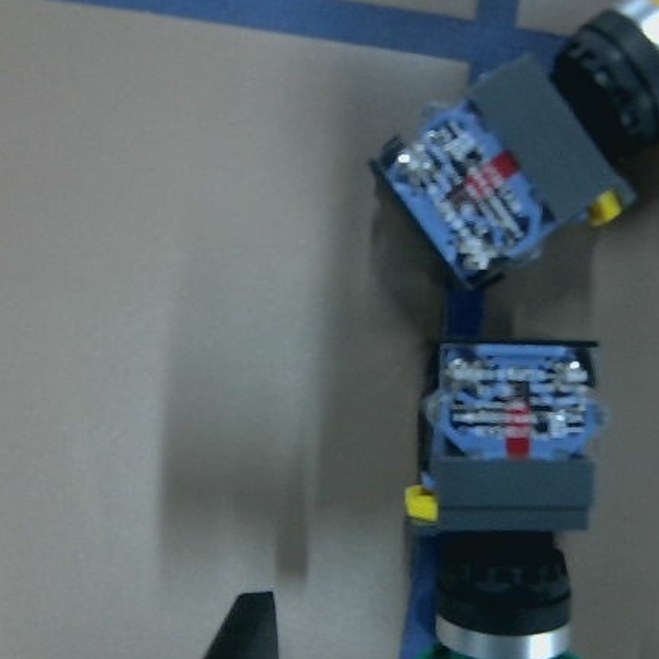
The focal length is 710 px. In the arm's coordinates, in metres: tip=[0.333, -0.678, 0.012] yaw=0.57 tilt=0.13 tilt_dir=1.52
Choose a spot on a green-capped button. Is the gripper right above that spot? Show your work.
Green-capped button: at (508, 486)
Spot straight below the gripper: (487, 605)
Error right in the picture ≈ 0.002 m
Error up in the picture ≈ 0.029 m
Picture right, in the arm's axes = (cos(yaw), sin(yaw)) = (cos(0.57), sin(0.57)) = (0.842, 0.540)
Picture up, in the arm's axes = (-sin(yaw), cos(yaw)) = (-0.540, 0.842)
Move = error right × picture right + error up × picture up = 0.002 × (0.842, 0.540) + 0.029 × (-0.540, 0.842) = (-0.014, 0.025) m
Target = tip + move = (0.333, -0.678) + (-0.014, 0.025) = (0.319, -0.653) m
Length of the move = √((-0.014)² + 0.025²) = 0.029 m
Lined up (within 0.02 m)? 0.029 ≥ 0.02, so no
